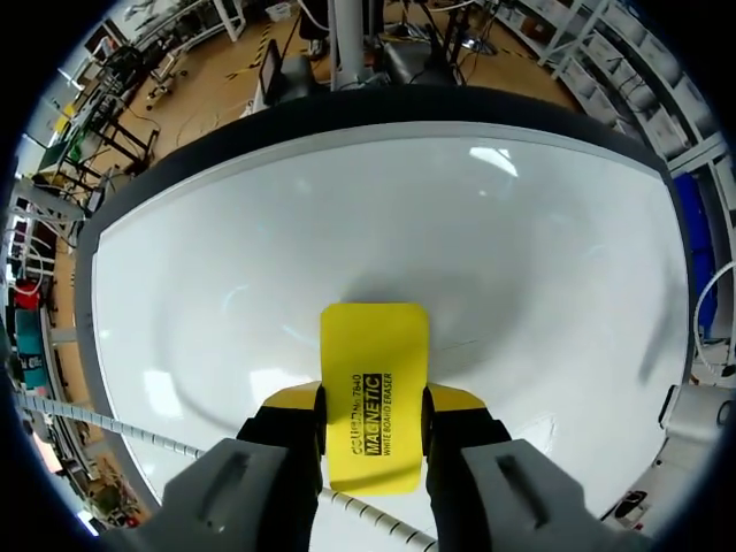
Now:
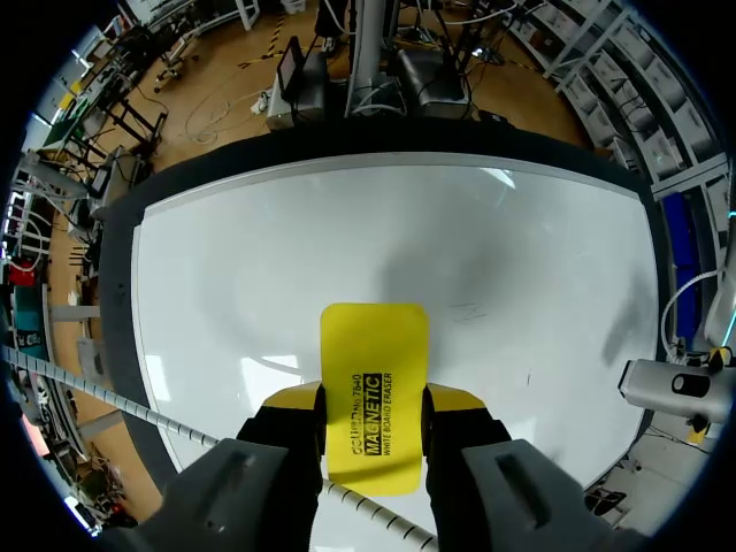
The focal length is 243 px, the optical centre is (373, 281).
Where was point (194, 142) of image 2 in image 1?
hidden
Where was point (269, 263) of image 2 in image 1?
[195, 295]
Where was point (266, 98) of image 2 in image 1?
[252, 105]
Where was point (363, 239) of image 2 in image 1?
[302, 255]
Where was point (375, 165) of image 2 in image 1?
[321, 148]
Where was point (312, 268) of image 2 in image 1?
[239, 300]
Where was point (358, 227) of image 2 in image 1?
[294, 238]
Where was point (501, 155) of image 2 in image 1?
[502, 124]
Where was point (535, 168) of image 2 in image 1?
[548, 139]
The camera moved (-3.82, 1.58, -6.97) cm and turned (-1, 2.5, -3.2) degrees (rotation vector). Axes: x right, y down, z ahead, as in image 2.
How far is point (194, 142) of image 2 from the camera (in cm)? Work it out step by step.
Match in image 1: hidden, so can't triangulate
Estimated depth ~ 99.1 cm
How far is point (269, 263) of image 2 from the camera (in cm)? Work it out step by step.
Match in image 1: (195, 295)
Lens distortion: too large to triangulate
Estimated depth ~ 20.0 cm
